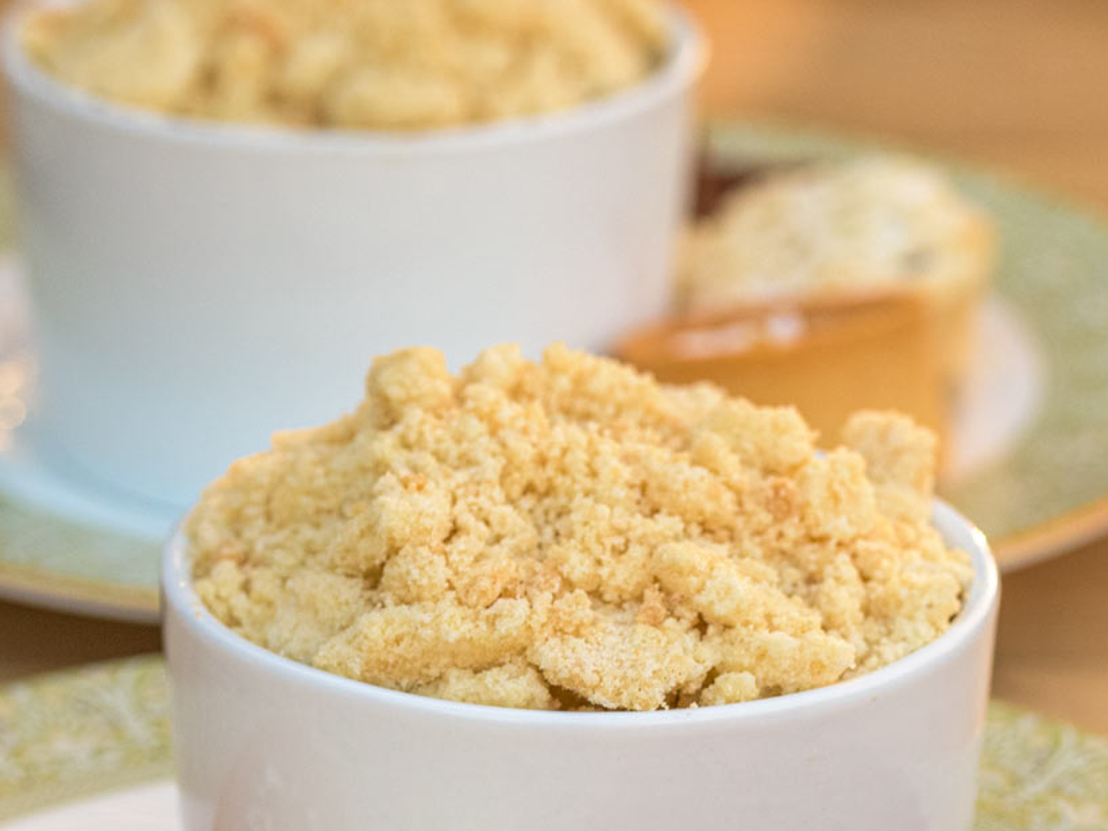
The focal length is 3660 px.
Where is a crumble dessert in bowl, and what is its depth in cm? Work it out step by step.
Pixel: (571, 677)
Edge pixels: (176, 710), (985, 645)
Apparent span = √((985 − 176)² + (710 − 645)²) = 812 px
True span ≈ 9.1 cm
Depth = focal length × true span ÷ apparent span = 3660 × 9.1 ÷ 812 = 41.0 cm
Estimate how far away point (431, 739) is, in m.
0.399
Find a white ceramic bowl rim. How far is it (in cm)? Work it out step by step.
Pixel: (609, 718)
Edge pixels: (168, 615), (977, 634)
Apparent span = √((977 − 168)² + (634 − 615)²) = 809 px
True span ≈ 9.1 cm
Depth = focal length × true span ÷ apparent span = 3660 × 9.1 ÷ 809 = 41.2 cm
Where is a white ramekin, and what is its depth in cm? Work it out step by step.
Pixel: (558, 815)
Edge pixels: (189, 828), (973, 796)
Apparent span = √((973 − 189)² + (828 − 796)²) = 785 px
True span ≈ 8.8 cm
Depth = focal length × true span ÷ apparent span = 3660 × 8.8 ÷ 785 = 41.0 cm
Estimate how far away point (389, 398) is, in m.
0.421
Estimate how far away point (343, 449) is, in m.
0.429
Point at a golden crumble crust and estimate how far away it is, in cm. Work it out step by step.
Pixel: (578, 540)
Edge pixels: (189, 528), (966, 560)
Apparent span = √((966 − 189)² + (560 − 528)²) = 778 px
True span ≈ 8.8 cm
Depth = focal length × true span ÷ apparent span = 3660 × 8.8 ÷ 778 = 41.4 cm
